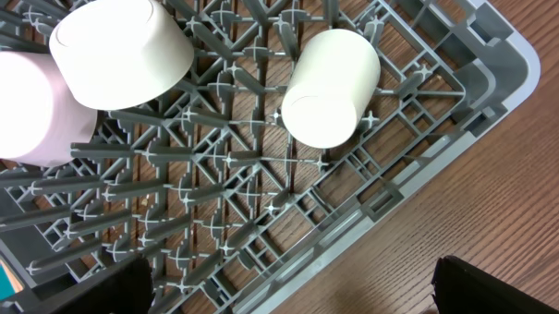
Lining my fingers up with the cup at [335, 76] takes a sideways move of 0.029 meters right.
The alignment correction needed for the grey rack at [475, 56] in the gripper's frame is 0.154 meters right and 0.047 meters up.
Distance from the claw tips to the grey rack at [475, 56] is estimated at 0.255 meters.
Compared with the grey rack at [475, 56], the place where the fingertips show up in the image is lower.
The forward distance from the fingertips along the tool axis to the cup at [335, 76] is 0.146 meters.
